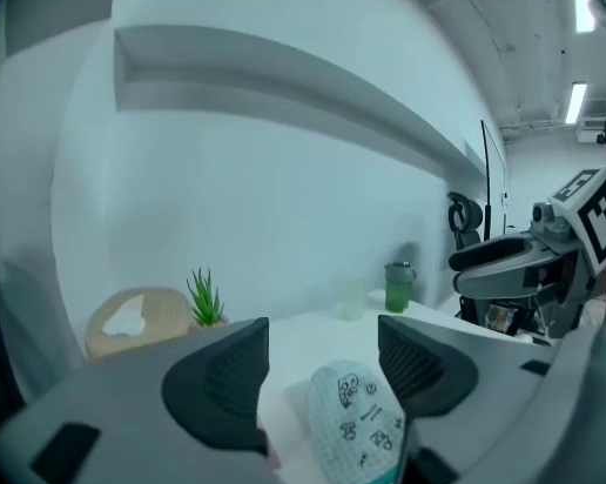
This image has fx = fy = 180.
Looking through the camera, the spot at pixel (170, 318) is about 21.7cm away.
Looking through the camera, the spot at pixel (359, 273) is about 68.6cm away.
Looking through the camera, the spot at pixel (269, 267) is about 52.8cm away.
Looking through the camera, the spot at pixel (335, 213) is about 60.4cm away.
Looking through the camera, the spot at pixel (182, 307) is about 24.7cm away.
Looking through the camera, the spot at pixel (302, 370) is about 30.0cm away.
